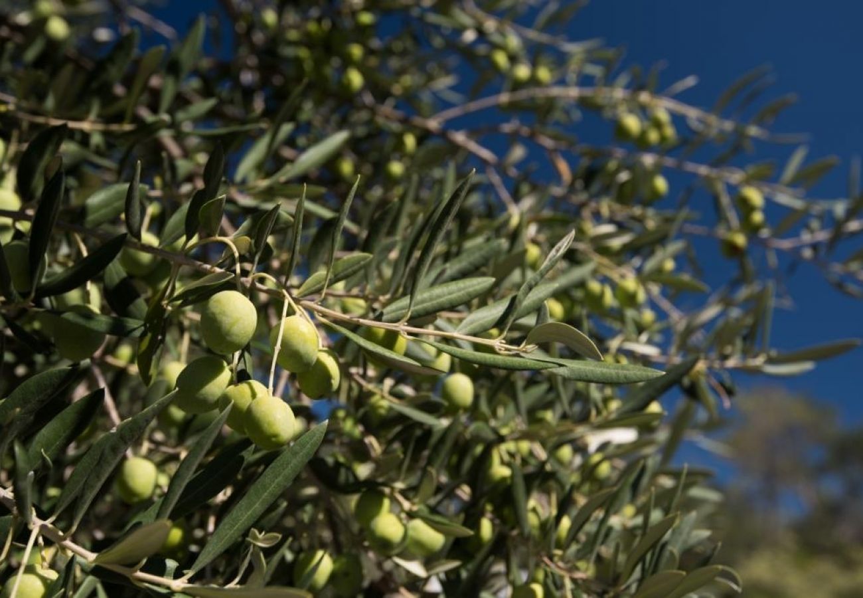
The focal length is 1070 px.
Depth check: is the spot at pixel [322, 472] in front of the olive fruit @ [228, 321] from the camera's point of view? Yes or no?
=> no
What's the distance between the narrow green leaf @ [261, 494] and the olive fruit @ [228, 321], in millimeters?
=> 61
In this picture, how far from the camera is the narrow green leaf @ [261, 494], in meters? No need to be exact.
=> 0.36
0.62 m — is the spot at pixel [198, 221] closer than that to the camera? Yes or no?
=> yes
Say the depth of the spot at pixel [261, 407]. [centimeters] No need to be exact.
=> 36
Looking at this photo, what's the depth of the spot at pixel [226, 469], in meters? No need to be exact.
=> 0.37
